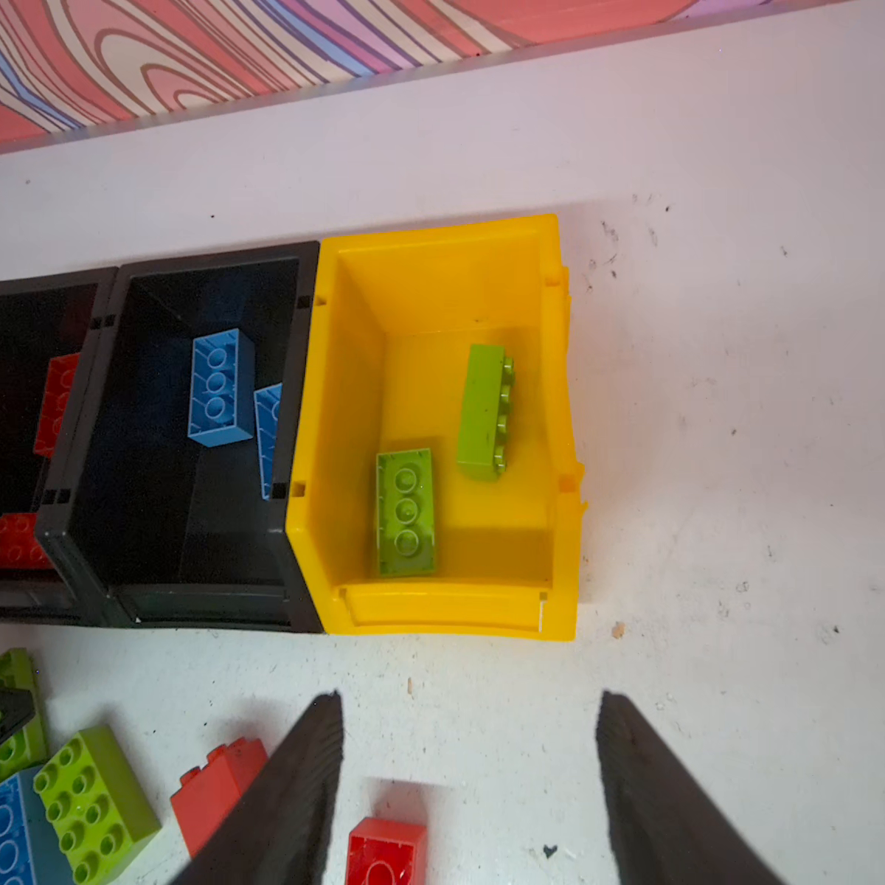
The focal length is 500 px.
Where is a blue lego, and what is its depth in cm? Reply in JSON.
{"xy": [222, 355], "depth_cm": 31.7}
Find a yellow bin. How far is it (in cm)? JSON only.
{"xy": [424, 293], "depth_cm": 27.6}
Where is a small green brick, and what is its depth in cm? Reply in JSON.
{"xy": [99, 813], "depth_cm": 24.6}
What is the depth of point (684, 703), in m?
0.234
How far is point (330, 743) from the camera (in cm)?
8.5
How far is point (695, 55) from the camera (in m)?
0.350
